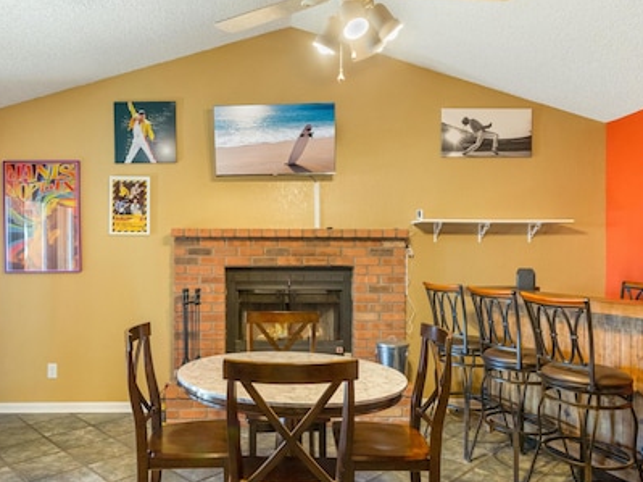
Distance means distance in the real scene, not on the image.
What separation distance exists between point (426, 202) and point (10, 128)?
355 cm

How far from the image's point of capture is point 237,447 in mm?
1651

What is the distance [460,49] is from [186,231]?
8.35 ft

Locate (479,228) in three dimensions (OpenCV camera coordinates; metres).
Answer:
(1.31, -0.11, 4.08)

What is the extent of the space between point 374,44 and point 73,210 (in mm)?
2862

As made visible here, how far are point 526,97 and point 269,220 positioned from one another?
7.88 ft

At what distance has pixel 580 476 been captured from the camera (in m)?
2.85

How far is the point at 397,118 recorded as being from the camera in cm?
405

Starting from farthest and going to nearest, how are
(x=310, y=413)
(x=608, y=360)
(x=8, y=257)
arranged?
(x=8, y=257), (x=608, y=360), (x=310, y=413)

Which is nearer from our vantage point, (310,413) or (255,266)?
(310,413)

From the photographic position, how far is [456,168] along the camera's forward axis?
13.5 ft

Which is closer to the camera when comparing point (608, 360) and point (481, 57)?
point (608, 360)

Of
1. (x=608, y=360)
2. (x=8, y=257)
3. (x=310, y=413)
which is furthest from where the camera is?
(x=8, y=257)

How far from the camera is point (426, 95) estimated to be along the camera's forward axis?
408 centimetres

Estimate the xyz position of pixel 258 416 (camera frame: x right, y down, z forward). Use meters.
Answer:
(-0.28, 0.76, 2.01)

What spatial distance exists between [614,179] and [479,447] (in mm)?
2484

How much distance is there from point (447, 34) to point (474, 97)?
2.60 feet

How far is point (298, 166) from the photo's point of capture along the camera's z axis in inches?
152

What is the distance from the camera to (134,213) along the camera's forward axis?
3765 millimetres

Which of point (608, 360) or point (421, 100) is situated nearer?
point (608, 360)

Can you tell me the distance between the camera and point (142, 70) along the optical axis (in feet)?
12.5

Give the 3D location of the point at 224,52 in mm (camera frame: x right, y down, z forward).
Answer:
(-836, -1610, 3893)

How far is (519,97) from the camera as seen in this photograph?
4.12m
